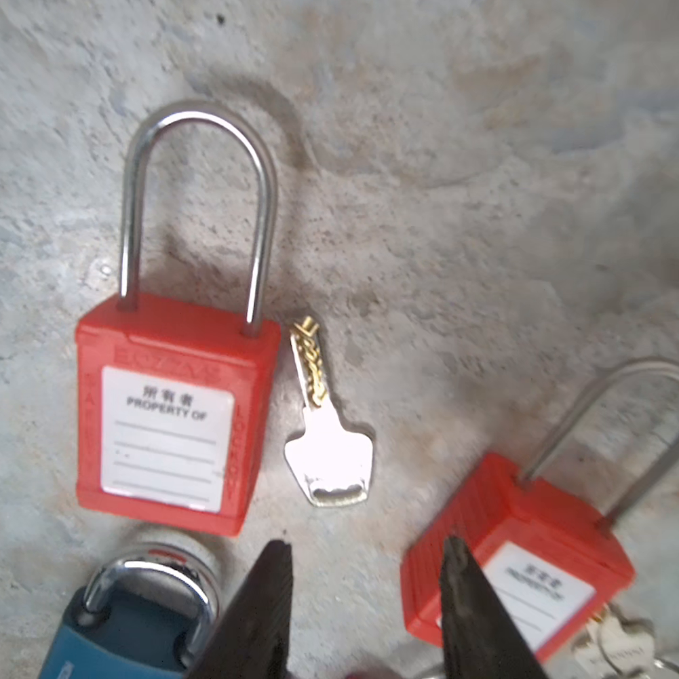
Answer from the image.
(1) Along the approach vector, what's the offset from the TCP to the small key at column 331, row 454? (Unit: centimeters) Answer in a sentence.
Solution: The small key at column 331, row 454 lies ahead of the gripper tips, along the gripper axis, by 3.2 cm.
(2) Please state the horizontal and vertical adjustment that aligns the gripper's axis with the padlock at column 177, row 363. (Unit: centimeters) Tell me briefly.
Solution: Move the gripper 3.5 cm left and 3.6 cm up.
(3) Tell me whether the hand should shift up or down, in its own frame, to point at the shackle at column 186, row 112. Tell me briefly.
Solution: Go up.
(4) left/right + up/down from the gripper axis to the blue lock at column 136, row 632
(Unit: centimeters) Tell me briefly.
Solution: It's 6.2 cm left and 5.3 cm down.
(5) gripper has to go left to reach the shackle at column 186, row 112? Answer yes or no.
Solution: yes
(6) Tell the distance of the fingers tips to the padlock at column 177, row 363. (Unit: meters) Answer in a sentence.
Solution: From the end effector fingertips to the padlock at column 177, row 363 it is 0.053 m.
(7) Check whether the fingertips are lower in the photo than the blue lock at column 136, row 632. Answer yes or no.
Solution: No.
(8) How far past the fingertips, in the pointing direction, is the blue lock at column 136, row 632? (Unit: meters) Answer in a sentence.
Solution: The fingertips would draw level with the blue lock at column 136, row 632 after a forward move of 0.019 m.
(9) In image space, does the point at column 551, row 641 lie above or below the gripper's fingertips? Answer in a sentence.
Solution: In the picture, the point at column 551, row 641 is below the gripper's fingertips.
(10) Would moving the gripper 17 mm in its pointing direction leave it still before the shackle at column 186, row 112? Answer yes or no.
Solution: yes
